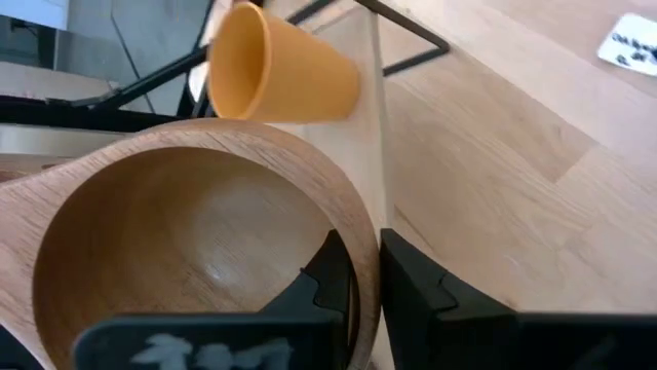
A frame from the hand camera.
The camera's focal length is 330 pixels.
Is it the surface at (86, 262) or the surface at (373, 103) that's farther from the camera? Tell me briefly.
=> Probably the surface at (373, 103).
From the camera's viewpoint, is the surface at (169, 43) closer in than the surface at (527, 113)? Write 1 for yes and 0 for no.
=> 0
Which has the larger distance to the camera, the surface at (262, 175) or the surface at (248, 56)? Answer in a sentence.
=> The surface at (248, 56) is deeper.
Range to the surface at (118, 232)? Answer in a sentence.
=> The camera is 0.109 m from the surface at (118, 232).
